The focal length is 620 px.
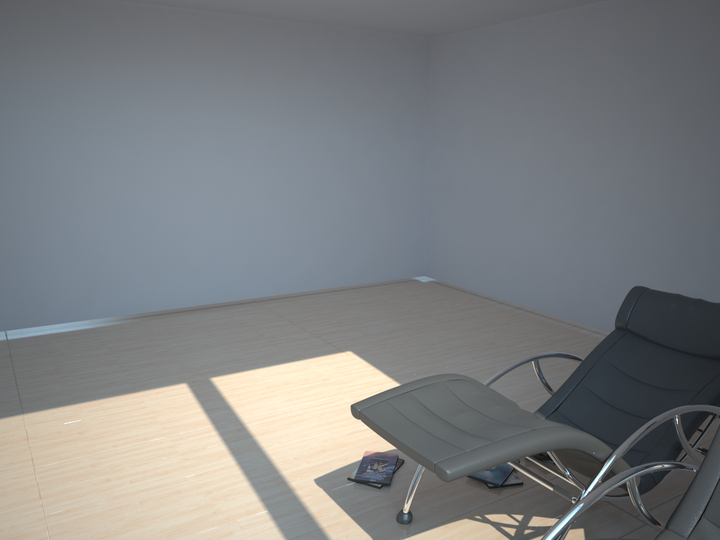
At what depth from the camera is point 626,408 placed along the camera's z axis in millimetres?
3022

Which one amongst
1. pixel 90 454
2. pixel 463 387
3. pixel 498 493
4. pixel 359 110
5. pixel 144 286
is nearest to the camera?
pixel 463 387

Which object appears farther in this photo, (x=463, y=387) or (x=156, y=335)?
(x=156, y=335)

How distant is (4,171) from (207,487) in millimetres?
3696

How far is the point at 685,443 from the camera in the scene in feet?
8.61

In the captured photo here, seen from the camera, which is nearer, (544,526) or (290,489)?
(544,526)

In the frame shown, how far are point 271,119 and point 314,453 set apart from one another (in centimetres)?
403

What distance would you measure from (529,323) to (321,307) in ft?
6.99

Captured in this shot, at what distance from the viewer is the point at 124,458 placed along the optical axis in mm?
3447

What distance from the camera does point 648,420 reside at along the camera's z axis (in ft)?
9.49

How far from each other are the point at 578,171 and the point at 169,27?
4.05m

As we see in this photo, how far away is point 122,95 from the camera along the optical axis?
5.72 meters

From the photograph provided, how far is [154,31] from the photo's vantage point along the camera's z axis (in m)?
5.77

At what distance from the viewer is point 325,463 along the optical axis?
3423mm

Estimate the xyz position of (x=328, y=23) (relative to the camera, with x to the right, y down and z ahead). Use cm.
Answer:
(-33, -259, 656)

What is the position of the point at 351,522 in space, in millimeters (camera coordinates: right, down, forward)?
(-37, 1172, 2890)

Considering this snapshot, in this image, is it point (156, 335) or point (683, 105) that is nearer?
point (683, 105)

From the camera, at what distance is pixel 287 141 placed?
6664 mm

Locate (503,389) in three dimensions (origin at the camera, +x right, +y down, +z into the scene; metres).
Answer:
(1.03, 0.85, 4.47)

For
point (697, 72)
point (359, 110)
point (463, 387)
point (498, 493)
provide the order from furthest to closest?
point (359, 110), point (697, 72), point (498, 493), point (463, 387)

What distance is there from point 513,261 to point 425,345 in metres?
1.79

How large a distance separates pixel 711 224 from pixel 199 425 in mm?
4045

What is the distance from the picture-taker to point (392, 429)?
91.7 inches
